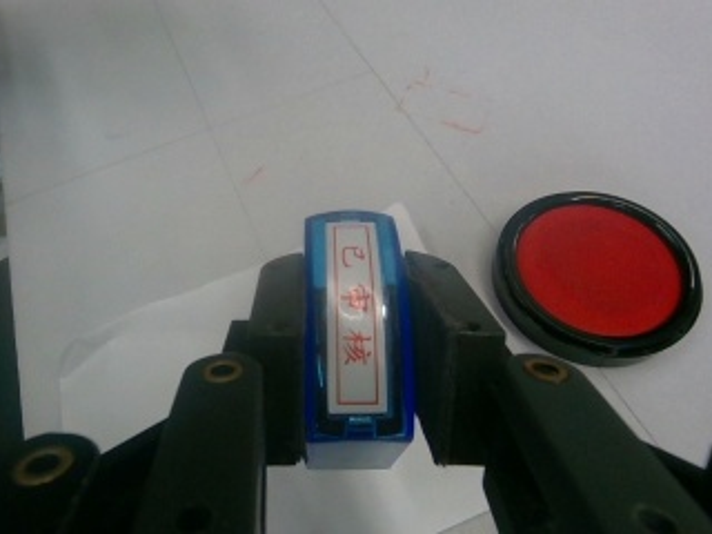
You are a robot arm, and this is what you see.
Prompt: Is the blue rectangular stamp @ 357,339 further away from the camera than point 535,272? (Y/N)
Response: N

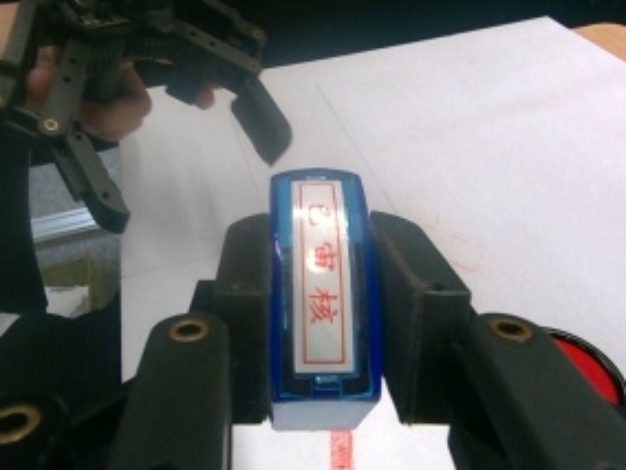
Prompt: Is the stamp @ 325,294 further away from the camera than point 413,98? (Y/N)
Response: N

